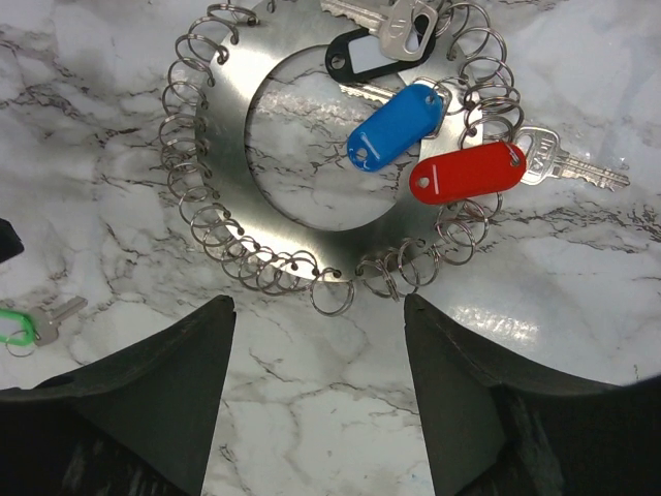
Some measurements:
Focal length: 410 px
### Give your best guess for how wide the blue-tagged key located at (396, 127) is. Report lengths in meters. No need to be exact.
That'd be about 0.02m.

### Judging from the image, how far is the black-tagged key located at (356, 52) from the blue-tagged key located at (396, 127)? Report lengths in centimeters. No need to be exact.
approx 4cm

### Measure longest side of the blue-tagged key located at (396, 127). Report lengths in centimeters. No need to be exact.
I'd say 5cm.

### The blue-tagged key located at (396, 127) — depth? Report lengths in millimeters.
182mm.

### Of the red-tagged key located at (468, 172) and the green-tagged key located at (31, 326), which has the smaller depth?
The nearer one is the red-tagged key.

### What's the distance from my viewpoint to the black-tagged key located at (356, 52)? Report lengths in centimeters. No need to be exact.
I'd estimate 18cm.

